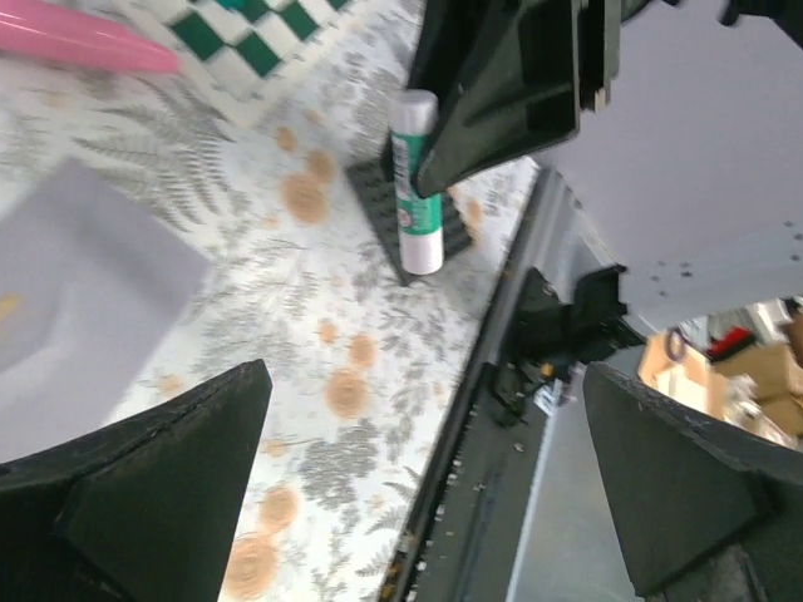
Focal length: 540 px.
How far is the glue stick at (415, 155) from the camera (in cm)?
23.8
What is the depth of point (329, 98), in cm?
52.2
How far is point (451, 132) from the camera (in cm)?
21.8
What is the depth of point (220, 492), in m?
0.116
